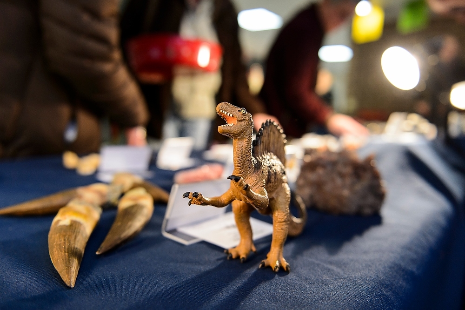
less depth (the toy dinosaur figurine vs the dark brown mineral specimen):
The toy dinosaur figurine.
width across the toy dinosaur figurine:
7.1 cm.
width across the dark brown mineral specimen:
9.0 cm.
